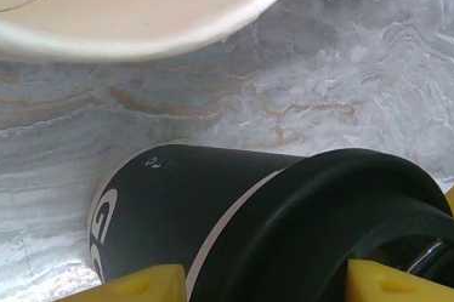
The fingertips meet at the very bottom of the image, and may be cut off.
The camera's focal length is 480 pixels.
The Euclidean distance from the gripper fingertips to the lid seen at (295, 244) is 1 cm.
